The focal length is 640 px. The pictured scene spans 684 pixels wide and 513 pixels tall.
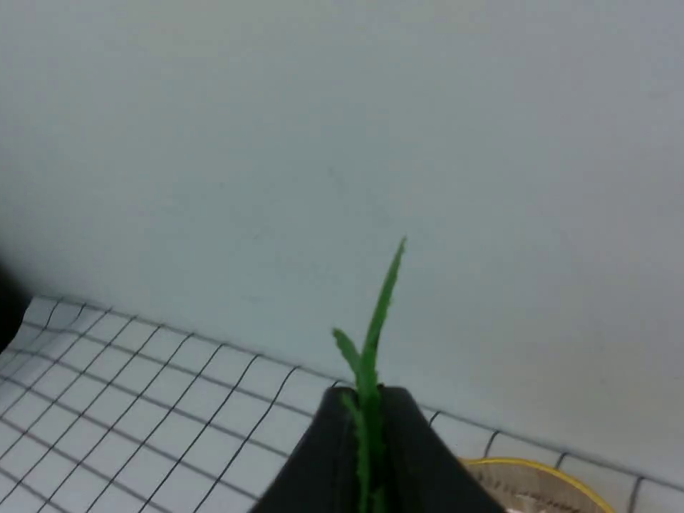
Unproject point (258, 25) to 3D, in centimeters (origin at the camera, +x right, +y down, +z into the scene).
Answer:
(-4.1, -11.4, 32.1)

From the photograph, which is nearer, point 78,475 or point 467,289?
point 467,289

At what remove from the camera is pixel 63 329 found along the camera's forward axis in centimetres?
72.5

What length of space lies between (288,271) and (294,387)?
0.451 feet

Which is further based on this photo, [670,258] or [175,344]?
[175,344]

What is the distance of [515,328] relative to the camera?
406 millimetres

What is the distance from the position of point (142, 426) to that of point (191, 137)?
0.30 m

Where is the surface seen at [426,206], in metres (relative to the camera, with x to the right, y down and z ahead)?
(0.047, -0.028, 0.363)

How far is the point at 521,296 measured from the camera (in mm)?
380

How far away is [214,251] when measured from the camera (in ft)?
1.71

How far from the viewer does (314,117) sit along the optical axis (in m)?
0.35

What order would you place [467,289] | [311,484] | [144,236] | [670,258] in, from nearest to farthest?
1. [311,484]
2. [670,258]
3. [467,289]
4. [144,236]

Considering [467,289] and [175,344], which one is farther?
[175,344]

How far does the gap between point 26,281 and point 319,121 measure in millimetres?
612

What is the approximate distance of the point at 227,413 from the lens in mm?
568

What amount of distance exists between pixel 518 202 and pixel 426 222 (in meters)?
0.06

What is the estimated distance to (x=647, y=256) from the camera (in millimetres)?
314

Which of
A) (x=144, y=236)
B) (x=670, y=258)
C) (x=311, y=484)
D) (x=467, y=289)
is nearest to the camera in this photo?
(x=311, y=484)

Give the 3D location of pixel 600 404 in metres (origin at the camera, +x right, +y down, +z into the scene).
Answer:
(0.168, 0.096, 0.421)

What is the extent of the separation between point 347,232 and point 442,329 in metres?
0.10

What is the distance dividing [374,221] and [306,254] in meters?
0.08

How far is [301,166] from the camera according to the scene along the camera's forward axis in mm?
389

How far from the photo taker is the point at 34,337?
729mm
